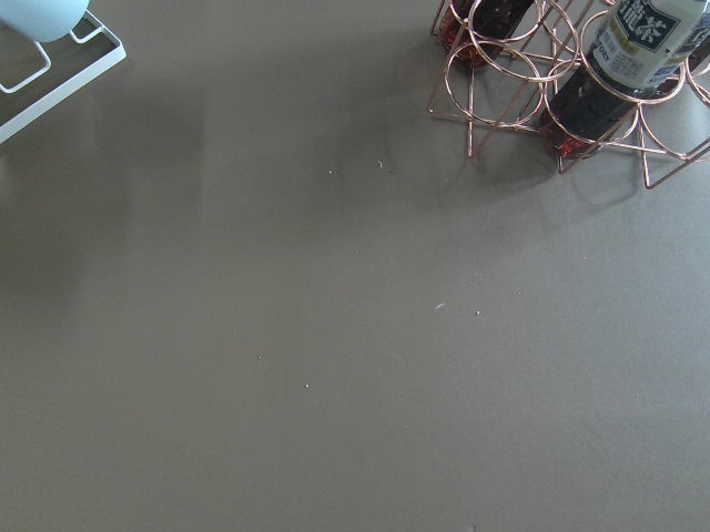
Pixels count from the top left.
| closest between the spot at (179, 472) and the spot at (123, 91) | spot at (179, 472) |
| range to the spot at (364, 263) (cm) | 43.2 |
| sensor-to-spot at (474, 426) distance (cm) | 40.5 |
